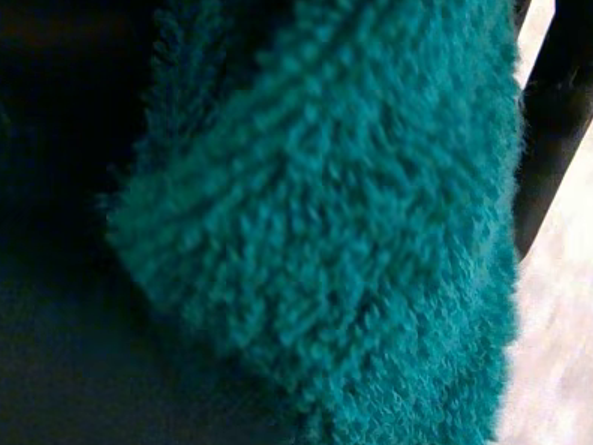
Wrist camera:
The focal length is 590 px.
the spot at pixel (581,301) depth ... 19.8 inches
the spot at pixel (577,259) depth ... 20.0 inches
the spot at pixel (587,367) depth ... 19.7 inches
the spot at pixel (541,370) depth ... 19.7 inches
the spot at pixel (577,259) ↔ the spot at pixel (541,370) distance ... 4.0 inches
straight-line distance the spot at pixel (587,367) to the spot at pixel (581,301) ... 2.3 inches
